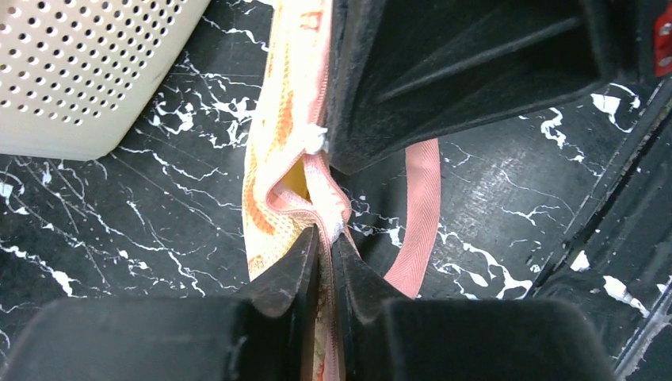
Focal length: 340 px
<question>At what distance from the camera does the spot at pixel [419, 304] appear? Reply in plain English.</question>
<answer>The z-distance from the camera to the spot at pixel [419, 304] is 33 millimetres.</answer>
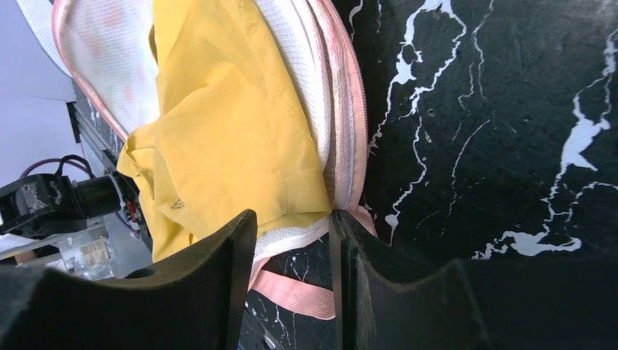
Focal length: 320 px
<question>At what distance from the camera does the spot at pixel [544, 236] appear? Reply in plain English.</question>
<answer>The z-distance from the camera to the spot at pixel [544, 236] is 109 millimetres.</answer>
